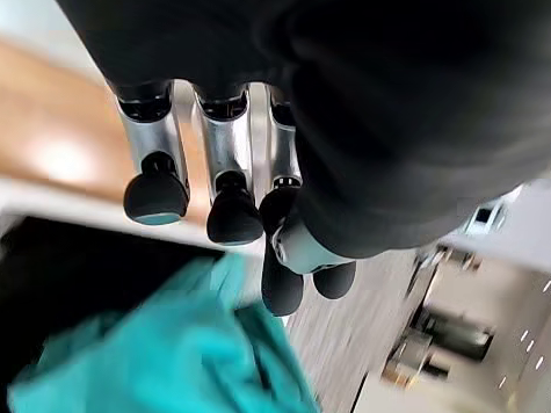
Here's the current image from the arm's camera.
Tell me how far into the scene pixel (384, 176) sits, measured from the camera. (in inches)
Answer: 2.5 in
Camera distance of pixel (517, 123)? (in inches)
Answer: 2.1 in
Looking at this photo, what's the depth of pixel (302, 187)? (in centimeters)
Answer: 8.5 cm
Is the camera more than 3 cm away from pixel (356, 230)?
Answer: Yes
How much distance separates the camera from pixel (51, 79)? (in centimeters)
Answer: 32.0 cm
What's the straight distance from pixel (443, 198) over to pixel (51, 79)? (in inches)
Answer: 13.7 in
